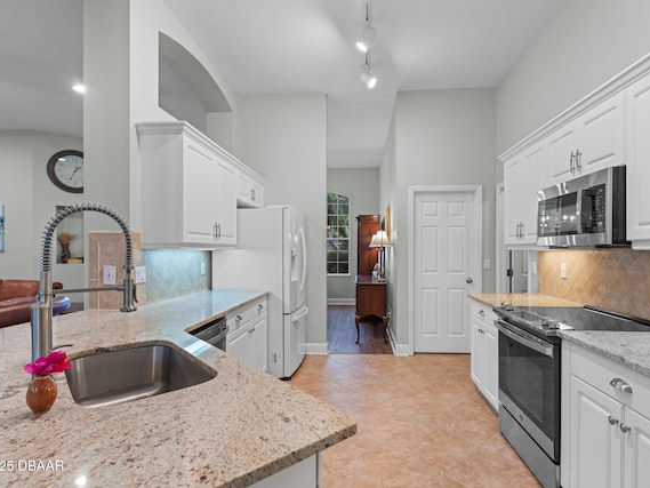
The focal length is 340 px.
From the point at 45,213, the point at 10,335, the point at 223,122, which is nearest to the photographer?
the point at 10,335

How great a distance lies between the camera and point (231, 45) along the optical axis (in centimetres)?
344

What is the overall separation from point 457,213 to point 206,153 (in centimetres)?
303

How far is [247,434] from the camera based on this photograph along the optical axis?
757 millimetres

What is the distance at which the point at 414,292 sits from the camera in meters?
4.27

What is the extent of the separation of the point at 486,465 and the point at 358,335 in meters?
2.94

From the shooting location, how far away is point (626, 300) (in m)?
2.05

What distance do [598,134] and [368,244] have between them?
18.6 ft

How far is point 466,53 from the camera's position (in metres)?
3.49

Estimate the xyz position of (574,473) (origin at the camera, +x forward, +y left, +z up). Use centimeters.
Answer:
(162, -120, -111)

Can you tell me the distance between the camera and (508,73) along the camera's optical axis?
12.6 feet

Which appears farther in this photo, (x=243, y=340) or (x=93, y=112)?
(x=243, y=340)

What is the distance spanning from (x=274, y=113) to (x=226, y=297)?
2.53 metres

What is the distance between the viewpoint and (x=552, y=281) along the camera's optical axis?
2.91 m

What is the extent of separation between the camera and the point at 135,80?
2473mm

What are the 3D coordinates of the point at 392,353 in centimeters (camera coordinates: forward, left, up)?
(436, -86, -140)

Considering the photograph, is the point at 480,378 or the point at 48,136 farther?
the point at 48,136

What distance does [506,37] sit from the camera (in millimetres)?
3226

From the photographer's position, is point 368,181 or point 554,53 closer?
point 554,53

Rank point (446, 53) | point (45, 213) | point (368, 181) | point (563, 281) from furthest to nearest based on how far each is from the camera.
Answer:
point (368, 181) → point (45, 213) → point (446, 53) → point (563, 281)

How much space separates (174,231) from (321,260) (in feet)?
7.06

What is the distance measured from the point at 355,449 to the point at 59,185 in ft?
21.7

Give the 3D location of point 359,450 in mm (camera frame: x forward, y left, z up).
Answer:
(2296, -232, -1380)
